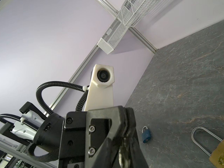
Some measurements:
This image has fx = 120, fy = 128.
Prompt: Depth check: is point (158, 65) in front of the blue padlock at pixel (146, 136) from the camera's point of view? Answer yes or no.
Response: No

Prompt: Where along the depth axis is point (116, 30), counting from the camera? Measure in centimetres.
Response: 72.1 cm

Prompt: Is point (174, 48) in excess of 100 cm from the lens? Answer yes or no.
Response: No

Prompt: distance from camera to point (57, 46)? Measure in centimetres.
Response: 77.4 cm

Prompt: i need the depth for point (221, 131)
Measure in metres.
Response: 0.268 m

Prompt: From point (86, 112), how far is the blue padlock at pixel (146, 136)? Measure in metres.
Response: 0.372 m

